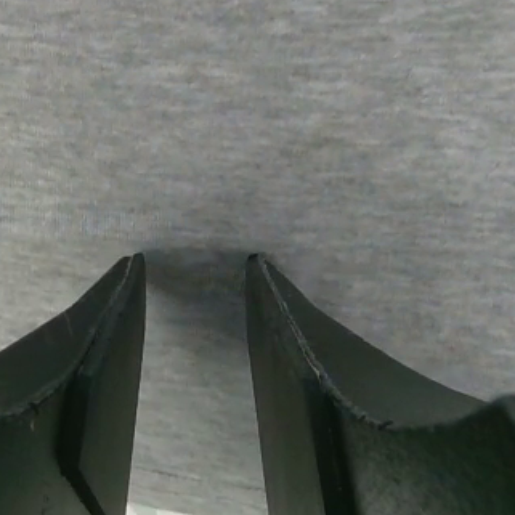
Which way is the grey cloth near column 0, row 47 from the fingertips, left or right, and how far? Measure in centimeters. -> 4.5 cm left.
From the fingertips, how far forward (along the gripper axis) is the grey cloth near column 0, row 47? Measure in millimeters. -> ~37 mm.
